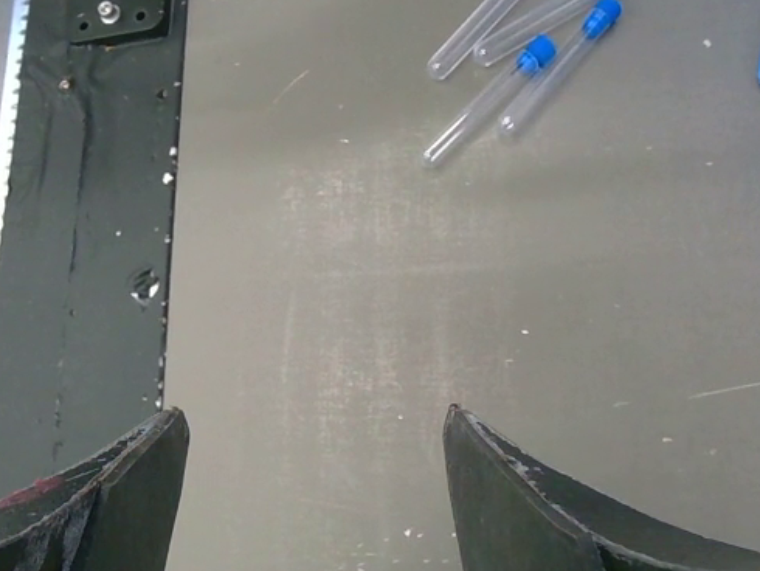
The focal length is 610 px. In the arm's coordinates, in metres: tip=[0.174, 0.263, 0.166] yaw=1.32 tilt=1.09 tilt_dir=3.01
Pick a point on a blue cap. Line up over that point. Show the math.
Blue cap: at (607, 10)
Where the gripper would land: (388, 448)
Offset right in the image ≈ 0.116 m
Offset up in the image ≈ 0.216 m
Image right, in the arm's axes = (cos(yaw), sin(yaw)) = (cos(1.32), sin(1.32)) = (0.248, 0.969)
Image up, in the arm's axes = (-sin(yaw), cos(yaw)) = (-0.969, 0.248)
Move = offset right × image right + offset up × image up = 0.116 × (0.248, 0.969) + 0.216 × (-0.969, 0.248) = (-0.181, 0.166) m
Target = tip + move = (0.174, 0.263) + (-0.181, 0.166) = (-0.007, 0.429) m
Length of the move = √((-0.181)² + 0.166²) = 0.246 m
Already lined up (within 0.02 m)? 0.246 ≥ 0.02, so no
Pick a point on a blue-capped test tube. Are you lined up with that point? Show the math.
Blue-capped test tube: at (483, 14)
Where the gripper would land: (388, 448)
Offset right in the image ≈ 0.056 m
Offset up in the image ≈ 0.231 m
Image right, in the arm's axes = (cos(yaw), sin(yaw)) = (cos(1.32), sin(1.32)) = (0.248, 0.969)
Image up, in the arm's axes = (-sin(yaw), cos(yaw)) = (-0.969, 0.248)
Move = offset right × image right + offset up × image up = 0.056 × (0.248, 0.969) + 0.231 × (-0.969, 0.248) = (-0.210, 0.112) m
Target = tip + move = (0.174, 0.263) + (-0.210, 0.112) = (-0.036, 0.375) m
Length of the move = √((-0.210)² + 0.112²) = 0.238 m
Lined up (within 0.02 m)? 0.238 ≥ 0.02, so no
